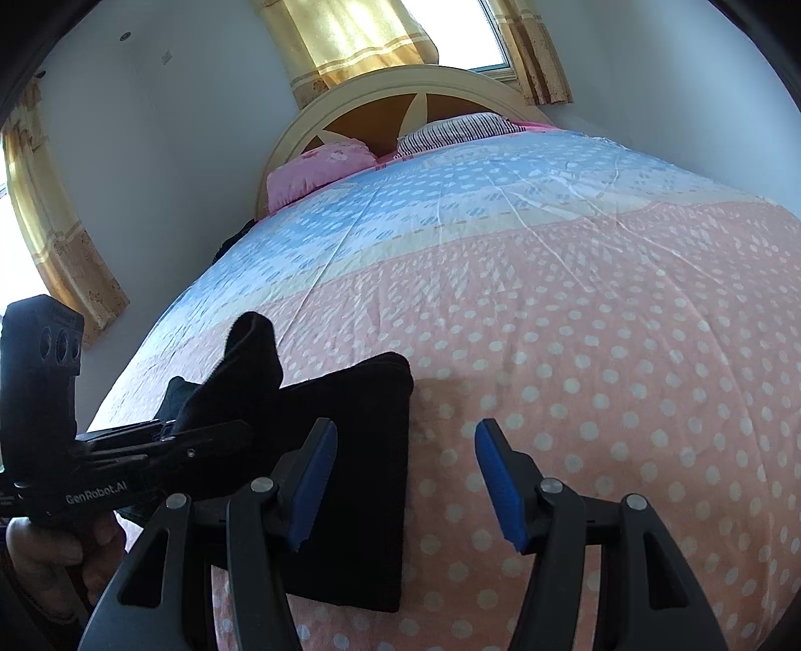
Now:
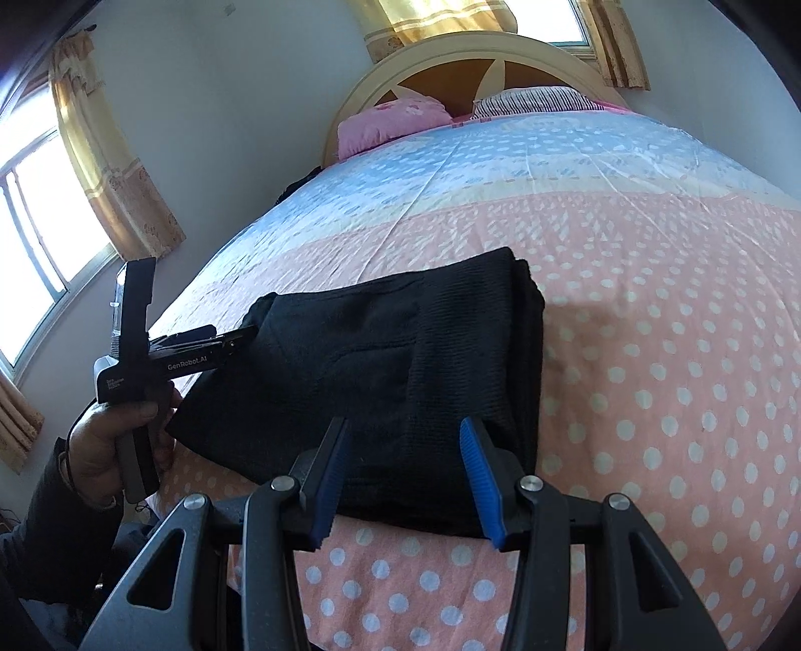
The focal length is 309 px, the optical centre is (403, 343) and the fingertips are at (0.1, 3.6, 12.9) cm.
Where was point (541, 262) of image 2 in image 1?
[432, 327]
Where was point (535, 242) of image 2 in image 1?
[430, 304]
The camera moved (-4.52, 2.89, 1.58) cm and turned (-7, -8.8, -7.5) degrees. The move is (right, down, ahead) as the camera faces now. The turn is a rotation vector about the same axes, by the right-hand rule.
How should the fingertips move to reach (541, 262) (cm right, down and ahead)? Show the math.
Match in image 1: (432, 327)
Lens distortion: too large to triangulate
Depth ~ 21.8 cm
Right of the camera ~ 10.8 cm
Down from the camera ~ -6.4 cm
From the fingertips = (right, down, depth) - fingertips = (10.8, -6.4, 21.8) - (0.1, 3.6, 12.9) = (10.7, -10.0, 8.9) cm
If I closed now, would that point be between the fingertips? no
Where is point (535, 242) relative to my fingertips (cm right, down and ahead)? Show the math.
Match in image 1: (430, 304)
Lens distortion: too large to triangulate
Depth ~ 24.6 cm
Right of the camera ~ 11.7 cm
Down from the camera ~ -9.0 cm
From the fingertips = (right, down, depth) - fingertips = (11.7, -9.0, 24.6) - (0.1, 3.6, 12.9) = (11.6, -12.6, 11.7) cm
If I closed now, would that point be between the fingertips? no
